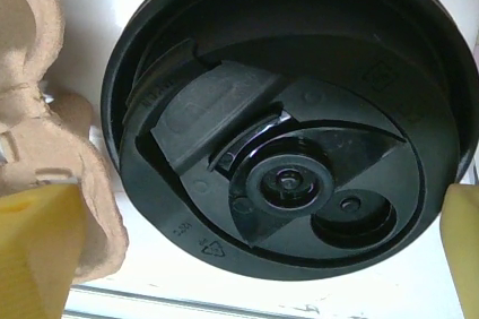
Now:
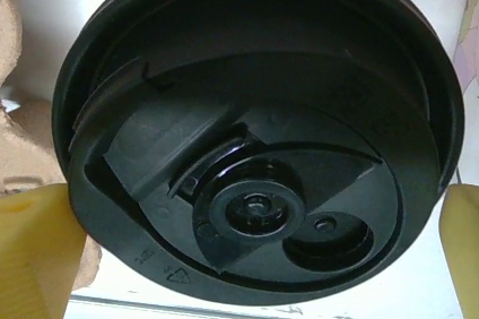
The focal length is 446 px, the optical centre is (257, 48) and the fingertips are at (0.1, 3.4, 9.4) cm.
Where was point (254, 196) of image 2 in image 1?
[287, 171]
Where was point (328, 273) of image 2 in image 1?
[352, 250]
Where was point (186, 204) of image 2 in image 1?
[224, 178]
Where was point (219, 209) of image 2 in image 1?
[255, 183]
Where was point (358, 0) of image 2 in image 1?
out of view
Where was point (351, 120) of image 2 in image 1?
[379, 101]
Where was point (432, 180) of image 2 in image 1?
[452, 161]
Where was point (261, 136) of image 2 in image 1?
[295, 114]
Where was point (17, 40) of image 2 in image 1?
[60, 33]
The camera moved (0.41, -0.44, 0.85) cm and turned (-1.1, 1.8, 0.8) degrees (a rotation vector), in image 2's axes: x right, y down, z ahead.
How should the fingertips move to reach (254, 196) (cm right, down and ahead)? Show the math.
In image 1: (287, 171)
Lens distortion: small
Corrected for the turn = (287, 171) rotated by (1.1, -1.8, -0.8) degrees = (274, 161)
Disparity in y = 161 - 196 = -35 px
Pixels from centre = 161 - 48 = 113 px
Depth = (focal length * move down - pixels from centre * move ahead) / disparity = (446 * (-0.44) - 113 * 0.85) / (-35) = (-196.24 - 96.05) / (-35) = -292.29 / (-35) = 8.4 cm
Right of the camera = (x - centre x) * depth / focal length = (254 - 257) * 8.4 / 446 = -0.1 cm
Down from the camera = (y - centre y) * depth / focal length = (196 - 48) * 8.4 / 446 = 2.8 cm
From the fingertips = (right, down, depth) - fingertips = (-0.1, 2.8, 8.4) - (0.1, 3.4, 9.4) = (-0.2, -0.6, -1.0) cm
If I closed now, would that point be between the fingertips? yes
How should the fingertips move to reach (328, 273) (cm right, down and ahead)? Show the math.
In image 1: (352, 250)
Lens distortion: small
Corrected for the turn = (352, 250) rotated by (1.1, -1.8, -0.8) degrees = (339, 237)
Disparity in y = 237 - 273 = -36 px
Pixels from centre = 237 - 48 = 189 px
Depth = (focal length * move down - pixels from centre * move ahead) / disparity = (446 * (-0.44) - 189 * 0.85) / (-36) = (-196.24 - 160.65) / (-36) = -356.89 / (-36) = 9.9 cm
Right of the camera = (x - centre x) * depth / focal length = (328 - 257) * 9.9 / 446 = 1.6 cm
Down from the camera = (y - centre y) * depth / focal length = (273 - 48) * 9.9 / 446 = 5.0 cm
From the fingertips = (right, down, depth) - fingertips = (1.6, 5.0, 9.9) - (0.1, 3.4, 9.4) = (1.5, 1.6, 0.5) cm
If I closed now, would that point be between the fingertips? maybe
